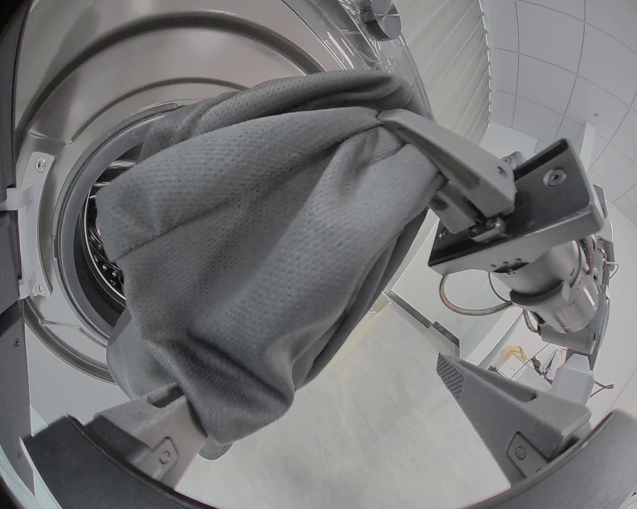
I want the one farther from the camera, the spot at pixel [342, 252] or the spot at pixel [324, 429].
spot at pixel [324, 429]
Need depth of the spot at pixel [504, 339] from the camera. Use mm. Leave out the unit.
1191
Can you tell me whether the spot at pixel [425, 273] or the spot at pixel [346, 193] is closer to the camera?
spot at pixel [346, 193]
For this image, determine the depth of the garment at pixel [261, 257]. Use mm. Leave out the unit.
67
